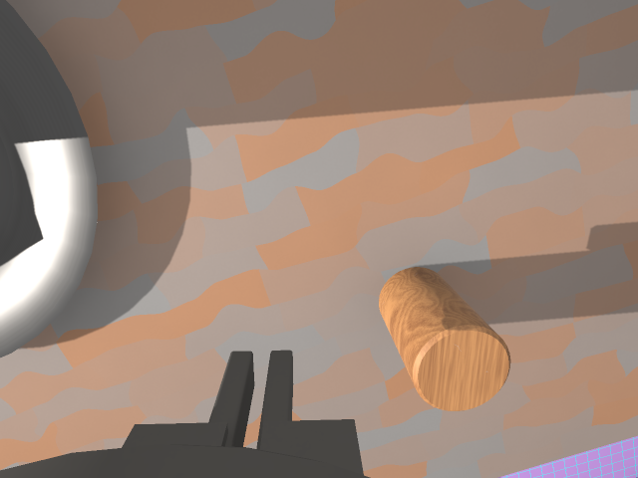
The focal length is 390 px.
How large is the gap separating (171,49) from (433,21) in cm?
8.9

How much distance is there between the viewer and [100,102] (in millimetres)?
132

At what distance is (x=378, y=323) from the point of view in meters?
0.16

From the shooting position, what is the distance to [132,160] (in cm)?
13.8

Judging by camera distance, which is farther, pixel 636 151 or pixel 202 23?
pixel 636 151

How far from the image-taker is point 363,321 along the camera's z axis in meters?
0.16

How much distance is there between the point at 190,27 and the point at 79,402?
0.16 m

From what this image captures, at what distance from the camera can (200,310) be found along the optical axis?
156 mm

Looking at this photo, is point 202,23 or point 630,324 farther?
point 630,324

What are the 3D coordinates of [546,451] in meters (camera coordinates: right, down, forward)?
(0.111, 0.104, 0.189)

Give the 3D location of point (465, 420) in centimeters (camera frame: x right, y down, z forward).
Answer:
(6.8, 8.5, 18.0)

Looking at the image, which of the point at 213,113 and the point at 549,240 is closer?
the point at 213,113

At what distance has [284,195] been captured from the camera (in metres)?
0.14

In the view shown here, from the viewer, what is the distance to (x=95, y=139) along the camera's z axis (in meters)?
0.14

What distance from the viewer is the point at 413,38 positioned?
0.13 meters

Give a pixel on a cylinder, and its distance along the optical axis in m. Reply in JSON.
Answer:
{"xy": [443, 341], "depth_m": 0.110}

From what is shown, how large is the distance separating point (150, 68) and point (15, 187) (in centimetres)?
6.3

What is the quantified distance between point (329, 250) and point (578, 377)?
132mm
